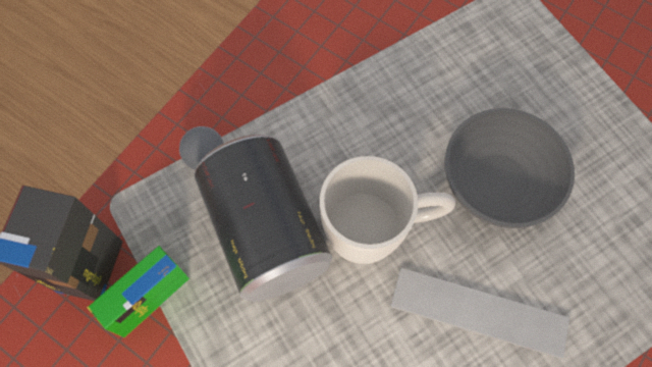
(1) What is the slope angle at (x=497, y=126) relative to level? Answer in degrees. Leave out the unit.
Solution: 46
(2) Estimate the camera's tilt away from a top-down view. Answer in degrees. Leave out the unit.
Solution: 22
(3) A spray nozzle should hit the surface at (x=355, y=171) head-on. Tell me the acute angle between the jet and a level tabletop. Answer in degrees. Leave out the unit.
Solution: 3
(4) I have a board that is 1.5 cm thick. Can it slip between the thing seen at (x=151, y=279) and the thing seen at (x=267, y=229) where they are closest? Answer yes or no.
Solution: Yes
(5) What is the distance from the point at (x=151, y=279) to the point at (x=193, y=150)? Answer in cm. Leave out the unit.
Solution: 11.1
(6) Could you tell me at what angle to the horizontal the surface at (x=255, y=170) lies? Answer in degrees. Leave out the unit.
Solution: 11
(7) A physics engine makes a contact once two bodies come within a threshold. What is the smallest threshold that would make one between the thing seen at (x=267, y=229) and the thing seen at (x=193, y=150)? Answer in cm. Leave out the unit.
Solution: 0.9
